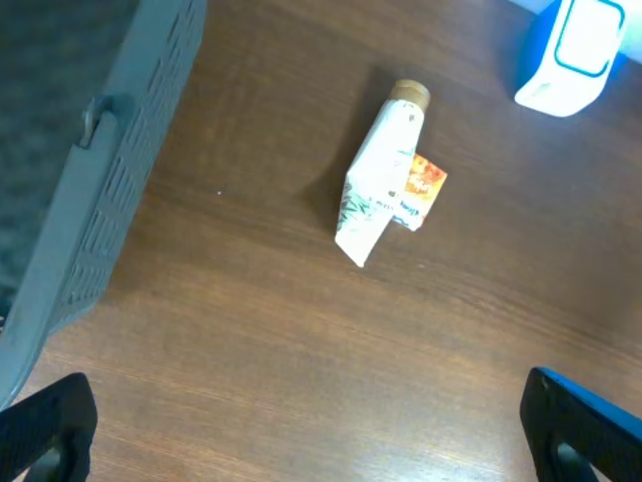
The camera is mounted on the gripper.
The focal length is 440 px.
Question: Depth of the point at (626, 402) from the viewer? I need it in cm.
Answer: 55.9

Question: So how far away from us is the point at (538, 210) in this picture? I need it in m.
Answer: 0.567

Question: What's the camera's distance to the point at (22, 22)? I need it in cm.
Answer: 44.6

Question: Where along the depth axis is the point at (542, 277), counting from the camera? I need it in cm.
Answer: 55.5

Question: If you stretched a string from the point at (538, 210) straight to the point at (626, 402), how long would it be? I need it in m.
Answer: 0.269

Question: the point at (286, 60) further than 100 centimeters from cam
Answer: no

